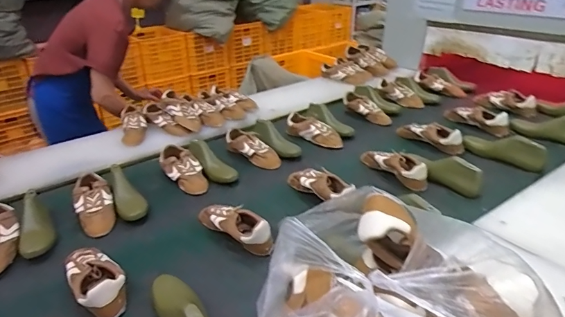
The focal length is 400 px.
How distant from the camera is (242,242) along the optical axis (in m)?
0.89

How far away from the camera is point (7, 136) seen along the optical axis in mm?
2359

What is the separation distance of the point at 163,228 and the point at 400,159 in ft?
2.24

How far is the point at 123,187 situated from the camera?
1.02 m

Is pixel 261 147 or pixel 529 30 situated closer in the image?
pixel 261 147

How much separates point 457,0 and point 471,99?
44.3 cm

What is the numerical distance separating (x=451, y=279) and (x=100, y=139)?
1149 mm

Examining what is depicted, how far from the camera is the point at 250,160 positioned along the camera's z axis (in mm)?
1276

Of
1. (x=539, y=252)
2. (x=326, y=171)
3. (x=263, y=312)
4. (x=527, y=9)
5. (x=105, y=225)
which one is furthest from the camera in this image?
(x=527, y=9)

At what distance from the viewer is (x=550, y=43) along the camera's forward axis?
5.243 ft

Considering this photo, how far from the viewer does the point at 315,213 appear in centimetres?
61.2

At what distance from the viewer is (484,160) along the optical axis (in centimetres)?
129.2

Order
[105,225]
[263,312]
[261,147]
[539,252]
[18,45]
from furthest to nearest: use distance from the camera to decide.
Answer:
[18,45] → [261,147] → [105,225] → [539,252] → [263,312]

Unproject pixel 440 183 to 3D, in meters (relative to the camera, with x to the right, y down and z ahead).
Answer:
(0.434, 0.067, 1.139)

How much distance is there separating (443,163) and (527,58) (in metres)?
0.87

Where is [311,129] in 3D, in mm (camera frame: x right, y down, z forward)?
(100, -105, 1416)

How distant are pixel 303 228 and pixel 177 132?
90.0 centimetres

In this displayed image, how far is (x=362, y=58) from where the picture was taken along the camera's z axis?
1971 millimetres

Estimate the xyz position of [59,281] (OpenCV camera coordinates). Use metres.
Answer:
(-0.469, 0.258, 0.809)

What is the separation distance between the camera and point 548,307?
45.7cm

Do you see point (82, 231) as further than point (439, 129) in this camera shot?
No

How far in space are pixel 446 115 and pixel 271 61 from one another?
1.12 metres

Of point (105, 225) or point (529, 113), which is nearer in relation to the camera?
point (105, 225)
